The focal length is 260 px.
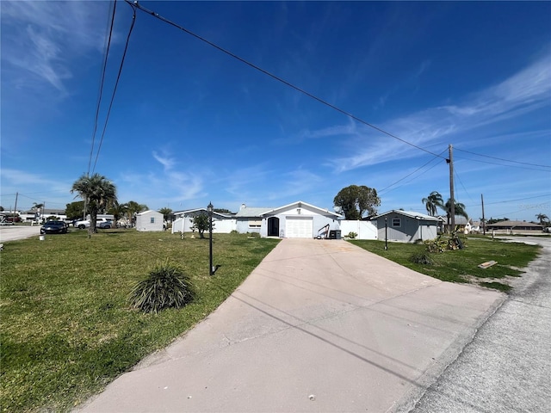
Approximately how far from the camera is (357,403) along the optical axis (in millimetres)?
2516

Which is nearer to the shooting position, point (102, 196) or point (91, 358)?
point (91, 358)

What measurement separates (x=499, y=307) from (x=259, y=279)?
19.0 ft

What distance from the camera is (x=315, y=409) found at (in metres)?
2.43

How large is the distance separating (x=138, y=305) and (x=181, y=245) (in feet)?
38.1

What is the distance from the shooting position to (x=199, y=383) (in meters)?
2.84

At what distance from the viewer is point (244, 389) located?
8.95ft

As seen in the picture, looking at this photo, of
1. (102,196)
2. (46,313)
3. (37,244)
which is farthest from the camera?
(102,196)

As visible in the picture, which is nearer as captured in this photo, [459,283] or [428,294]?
[428,294]

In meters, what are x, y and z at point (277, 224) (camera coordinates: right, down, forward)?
(0.22, 1.93, 27.12)

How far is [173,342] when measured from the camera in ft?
12.6

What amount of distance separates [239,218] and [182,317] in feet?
87.2

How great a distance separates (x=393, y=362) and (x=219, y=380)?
7.06ft

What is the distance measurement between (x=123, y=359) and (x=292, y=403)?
228 centimetres

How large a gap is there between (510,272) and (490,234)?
46619 millimetres

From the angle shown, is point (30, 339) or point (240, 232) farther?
point (240, 232)

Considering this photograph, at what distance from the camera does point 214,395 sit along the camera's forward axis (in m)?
2.64

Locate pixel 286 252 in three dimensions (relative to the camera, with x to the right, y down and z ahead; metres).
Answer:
(0.58, 2.48, 14.02)

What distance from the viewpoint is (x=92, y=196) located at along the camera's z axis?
26609mm

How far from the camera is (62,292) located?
19.8ft

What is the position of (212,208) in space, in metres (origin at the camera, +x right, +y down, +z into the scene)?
(-2.15, 0.07, 8.85)

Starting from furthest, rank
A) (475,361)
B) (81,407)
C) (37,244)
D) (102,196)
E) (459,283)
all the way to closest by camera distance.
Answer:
(102,196) > (37,244) > (459,283) > (475,361) > (81,407)

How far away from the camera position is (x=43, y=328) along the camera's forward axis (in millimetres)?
4219
